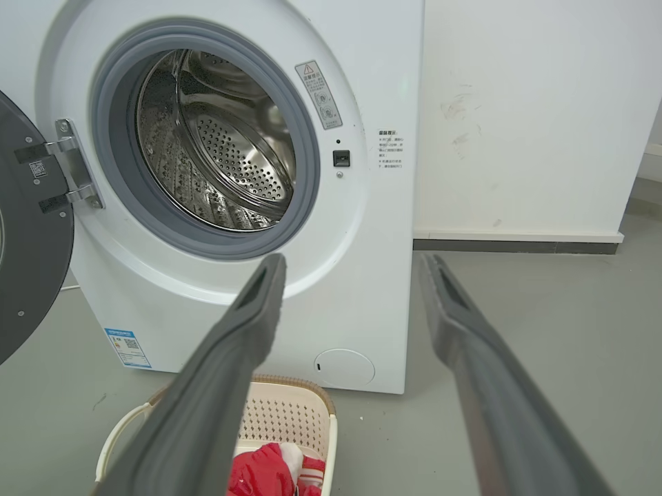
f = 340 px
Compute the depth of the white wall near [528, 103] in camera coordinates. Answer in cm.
87.0 centimeters
